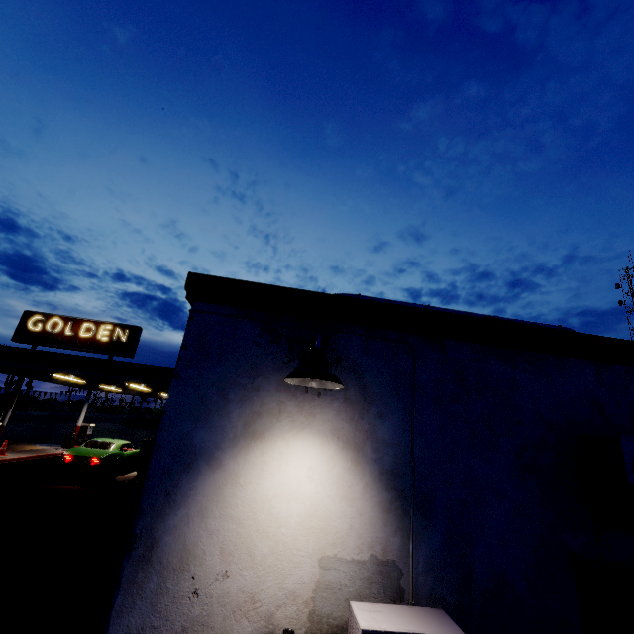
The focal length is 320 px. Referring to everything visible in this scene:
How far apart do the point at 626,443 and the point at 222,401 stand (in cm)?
345

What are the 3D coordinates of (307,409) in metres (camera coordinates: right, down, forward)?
(-0.08, 0.83, 2.84)

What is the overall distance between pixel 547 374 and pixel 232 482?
3.21 metres

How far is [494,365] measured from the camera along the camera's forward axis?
10.5 ft

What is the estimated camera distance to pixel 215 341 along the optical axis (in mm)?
2941

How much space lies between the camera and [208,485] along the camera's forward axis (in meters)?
2.56

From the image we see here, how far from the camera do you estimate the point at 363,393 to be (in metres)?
2.95

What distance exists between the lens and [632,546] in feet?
9.20

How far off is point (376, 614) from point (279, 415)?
1549mm

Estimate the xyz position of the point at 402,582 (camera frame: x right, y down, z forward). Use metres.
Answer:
(0.68, 2.10, 2.50)

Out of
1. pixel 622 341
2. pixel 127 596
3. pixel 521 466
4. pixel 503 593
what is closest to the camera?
pixel 127 596

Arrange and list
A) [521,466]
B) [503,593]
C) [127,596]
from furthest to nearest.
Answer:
[521,466], [503,593], [127,596]

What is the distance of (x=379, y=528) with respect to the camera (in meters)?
2.61

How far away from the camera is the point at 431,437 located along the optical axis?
9.51 feet

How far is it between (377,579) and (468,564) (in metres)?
0.77

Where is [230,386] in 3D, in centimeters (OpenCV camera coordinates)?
(-77, 62, 283)

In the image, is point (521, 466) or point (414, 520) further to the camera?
point (521, 466)

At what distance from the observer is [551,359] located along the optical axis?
3.31 m

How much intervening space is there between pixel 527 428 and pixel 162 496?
3292 mm

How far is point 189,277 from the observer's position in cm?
302

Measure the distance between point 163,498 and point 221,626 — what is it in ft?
3.19

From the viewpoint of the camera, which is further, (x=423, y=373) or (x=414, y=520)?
(x=423, y=373)
